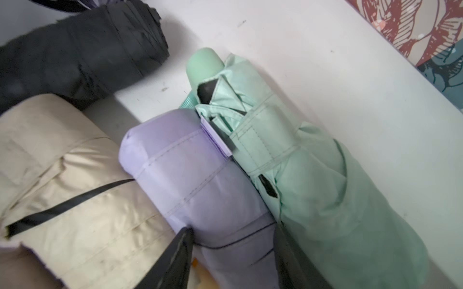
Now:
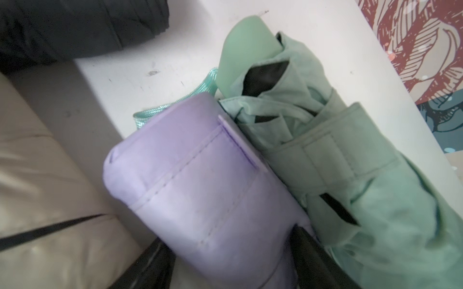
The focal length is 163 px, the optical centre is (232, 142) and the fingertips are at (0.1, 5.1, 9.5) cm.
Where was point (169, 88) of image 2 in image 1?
[176, 97]
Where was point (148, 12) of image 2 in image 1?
[154, 50]
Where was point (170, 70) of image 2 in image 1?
[175, 85]
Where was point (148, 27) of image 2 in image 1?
[155, 60]
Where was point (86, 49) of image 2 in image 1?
[123, 83]
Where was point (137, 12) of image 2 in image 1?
[147, 53]
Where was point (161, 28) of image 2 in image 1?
[164, 58]
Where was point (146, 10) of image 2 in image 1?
[152, 50]
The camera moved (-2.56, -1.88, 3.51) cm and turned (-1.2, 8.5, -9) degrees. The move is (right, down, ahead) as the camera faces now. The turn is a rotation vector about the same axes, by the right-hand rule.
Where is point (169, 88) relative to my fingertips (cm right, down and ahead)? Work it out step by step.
In image 1: (176, 97)
Lens distortion: small
Without the rotation = (176, 97) rotated by (1.2, -8.5, 9) degrees = (156, 80)
Disparity in x = 156 - 169 = -13 px
Pixels from centre = 156 - 232 = -76 px
Depth = (focal length · move right - pixels from centre · move ahead) / disparity = (163 · (-2.56) - (-76) · 3.51) / (-13) = (-417.28 - (-266.76)) / (-13) = -150.52 / (-13) = 11.6 cm
Right of the camera ≈ -4.5 cm
Down from the camera ≈ -3.6 cm
From the fingertips = (right, down, depth) - fingertips = (-4.5, -3.6, 11.6) - (0.1, 5.1, 9.5) = (-4.6, -8.7, 2.1) cm
Would the fingertips close on that exact spot? no
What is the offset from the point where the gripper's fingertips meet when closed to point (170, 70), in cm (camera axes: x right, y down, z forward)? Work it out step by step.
In image 1: (175, 85)
Lens distortion: small
Without the rotation = (175, 85) rotated by (1.2, -8.5, 9) degrees = (157, 67)
Disparity in x = 157 - 170 = -13 px
Pixels from centre = 157 - 232 = -75 px
Depth = (focal length · move right - pixels from centre · move ahead) / disparity = (163 · (-2.56) - (-75) · 3.51) / (-13) = (-417.28 - (-263.25)) / (-13) = -154.03 / (-13) = 11.8 cm
Right of the camera ≈ -4.5 cm
Down from the camera ≈ -4.9 cm
From the fingertips = (right, down, depth) - fingertips = (-4.5, -4.9, 11.8) - (0.1, 5.1, 9.5) = (-4.6, -10.0, 2.3) cm
Would the fingertips close on that exact spot? no
